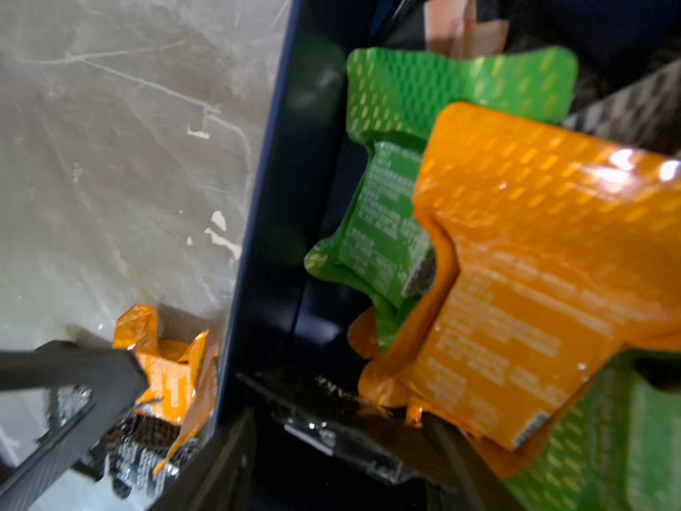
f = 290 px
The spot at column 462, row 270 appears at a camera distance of 7 centimeters.
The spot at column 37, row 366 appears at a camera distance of 9 centimeters.
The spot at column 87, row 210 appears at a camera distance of 17 centimeters.
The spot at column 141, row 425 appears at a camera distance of 16 centimeters.
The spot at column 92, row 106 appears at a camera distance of 15 centimeters.
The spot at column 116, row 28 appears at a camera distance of 14 centimeters.
